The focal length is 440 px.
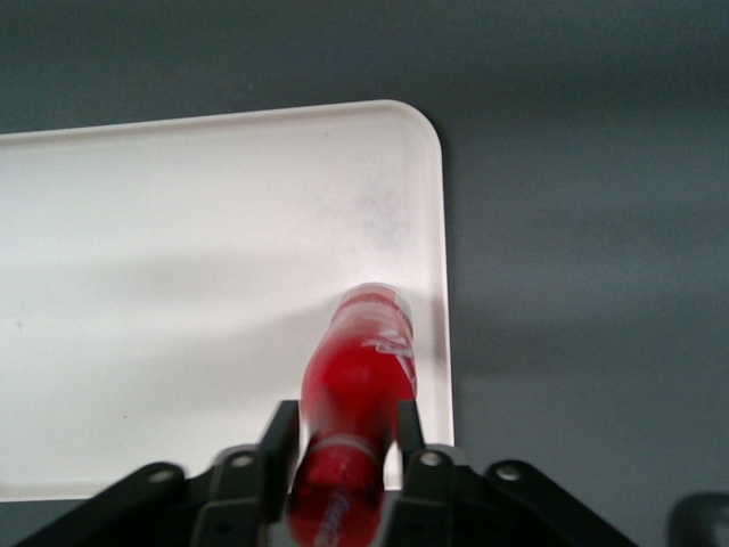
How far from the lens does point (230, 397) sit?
1.039 ft

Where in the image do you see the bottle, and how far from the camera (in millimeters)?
(362, 369), 175 millimeters

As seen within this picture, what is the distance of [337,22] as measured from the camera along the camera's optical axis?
264 millimetres

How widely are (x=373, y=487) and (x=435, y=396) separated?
0.187 m

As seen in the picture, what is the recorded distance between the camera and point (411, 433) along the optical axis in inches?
4.85

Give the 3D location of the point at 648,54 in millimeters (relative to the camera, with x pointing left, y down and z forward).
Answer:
(-167, -132, 260)

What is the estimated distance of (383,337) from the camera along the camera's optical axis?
199 mm

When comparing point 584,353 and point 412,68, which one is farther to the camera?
point 584,353

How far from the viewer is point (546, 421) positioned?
312 millimetres

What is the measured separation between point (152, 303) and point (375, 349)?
0.636 feet

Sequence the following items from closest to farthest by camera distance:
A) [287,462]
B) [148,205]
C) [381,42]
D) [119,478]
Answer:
[287,462] → [381,42] → [148,205] → [119,478]

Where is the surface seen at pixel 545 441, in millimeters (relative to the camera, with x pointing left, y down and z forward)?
(-126, 121, 315)

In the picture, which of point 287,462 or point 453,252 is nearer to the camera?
point 287,462

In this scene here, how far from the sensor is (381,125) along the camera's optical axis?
0.273 metres

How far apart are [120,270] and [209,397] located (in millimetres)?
109

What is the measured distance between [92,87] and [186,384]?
0.208 meters

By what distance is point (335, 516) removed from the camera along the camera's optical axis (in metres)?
0.119

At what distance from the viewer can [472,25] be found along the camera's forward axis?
0.858ft
